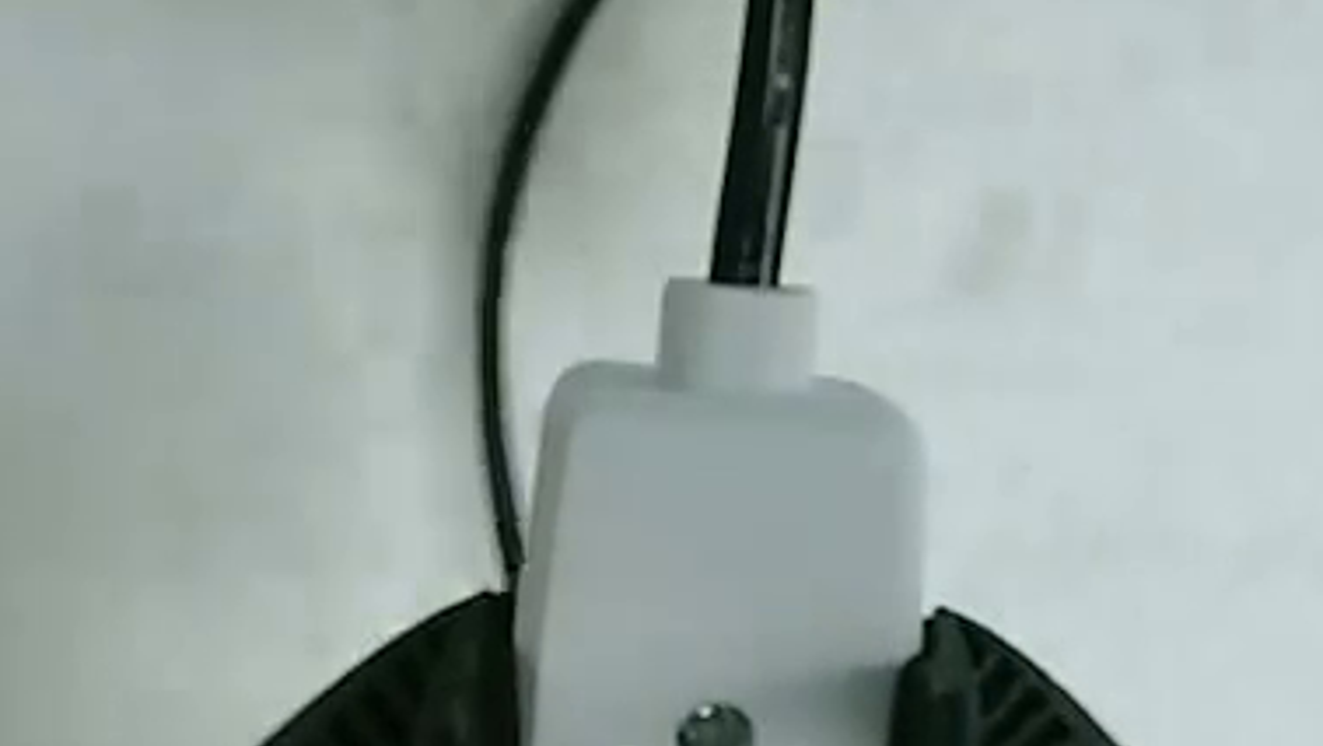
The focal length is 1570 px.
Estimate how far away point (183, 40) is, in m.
0.175
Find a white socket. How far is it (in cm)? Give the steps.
Location: (705, 534)
Edge pixels: (520, 648), (894, 673)
Apparent size = √((894 − 520)² + (673 − 648)²) = 375 px
True size ≈ 3.0 cm
Depth = focal length × true size ÷ apparent size = 1570 × 3.0 ÷ 375 = 12.6 cm
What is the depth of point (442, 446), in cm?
19.2
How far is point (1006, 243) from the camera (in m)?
0.190
